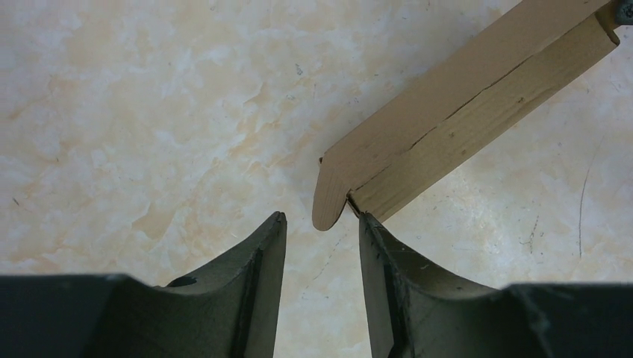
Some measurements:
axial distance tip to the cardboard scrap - 8.1 cm
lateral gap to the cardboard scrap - Right by 11.7 cm
